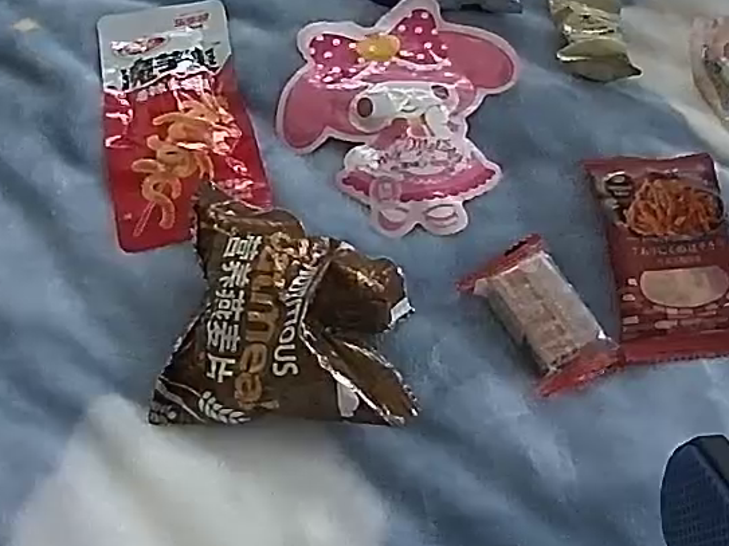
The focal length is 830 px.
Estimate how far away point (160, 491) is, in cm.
25.0
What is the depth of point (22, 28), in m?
0.40
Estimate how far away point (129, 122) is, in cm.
35.2
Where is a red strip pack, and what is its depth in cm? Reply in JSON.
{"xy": [179, 132], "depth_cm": 34.2}
